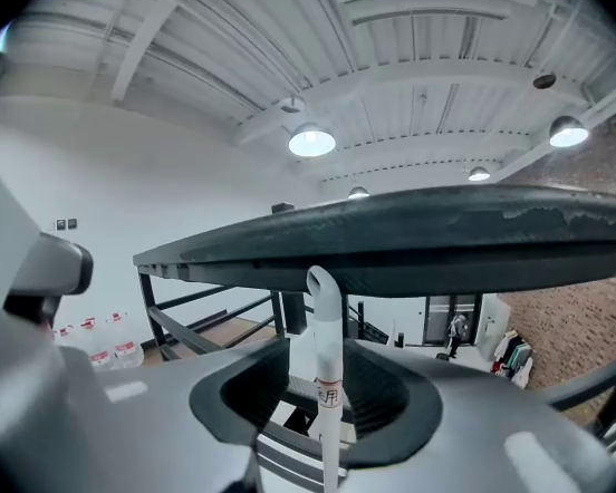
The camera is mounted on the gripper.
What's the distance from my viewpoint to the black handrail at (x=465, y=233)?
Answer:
Close to 7.5 cm.
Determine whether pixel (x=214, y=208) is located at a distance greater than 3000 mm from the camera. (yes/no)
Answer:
no
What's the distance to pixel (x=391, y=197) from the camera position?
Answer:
About 10.0 cm from the camera.
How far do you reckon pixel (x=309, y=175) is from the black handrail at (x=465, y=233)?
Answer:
About 510.7 cm.
